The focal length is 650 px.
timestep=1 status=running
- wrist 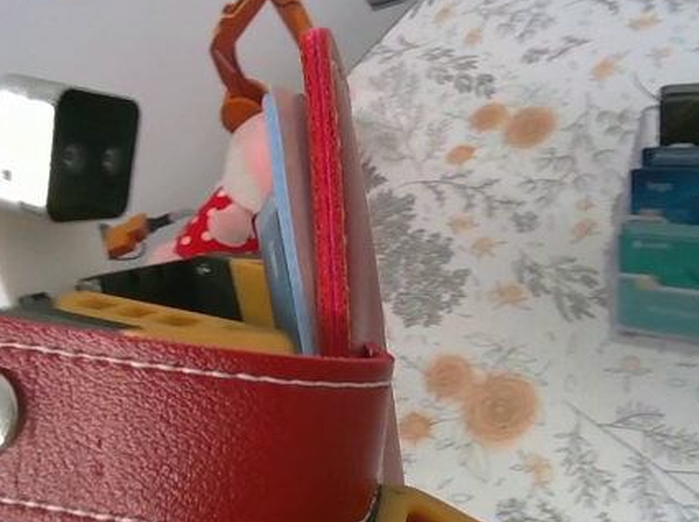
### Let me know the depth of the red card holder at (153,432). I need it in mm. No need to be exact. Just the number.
63

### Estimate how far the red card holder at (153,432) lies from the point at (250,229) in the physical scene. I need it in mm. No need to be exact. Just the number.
462

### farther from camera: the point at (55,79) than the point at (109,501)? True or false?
true

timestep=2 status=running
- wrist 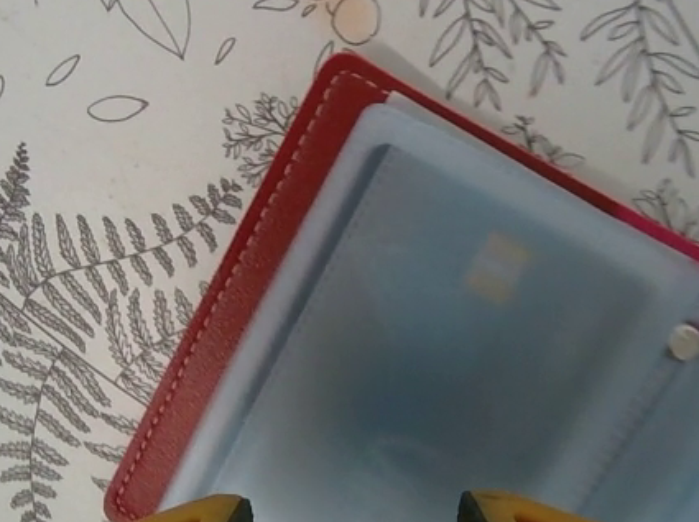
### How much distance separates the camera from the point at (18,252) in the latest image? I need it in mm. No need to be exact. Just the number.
135

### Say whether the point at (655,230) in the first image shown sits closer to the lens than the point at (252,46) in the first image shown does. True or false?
true

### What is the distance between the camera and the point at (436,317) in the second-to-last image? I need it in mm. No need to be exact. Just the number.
443

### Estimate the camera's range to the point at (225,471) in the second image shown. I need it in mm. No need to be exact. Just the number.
132

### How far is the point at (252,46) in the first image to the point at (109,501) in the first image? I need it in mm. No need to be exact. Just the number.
668

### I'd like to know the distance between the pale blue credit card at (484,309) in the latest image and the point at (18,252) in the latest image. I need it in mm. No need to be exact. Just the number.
96

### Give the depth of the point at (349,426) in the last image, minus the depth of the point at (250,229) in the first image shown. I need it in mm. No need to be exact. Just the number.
-395

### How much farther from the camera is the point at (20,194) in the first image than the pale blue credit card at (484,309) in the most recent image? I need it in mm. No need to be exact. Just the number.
79

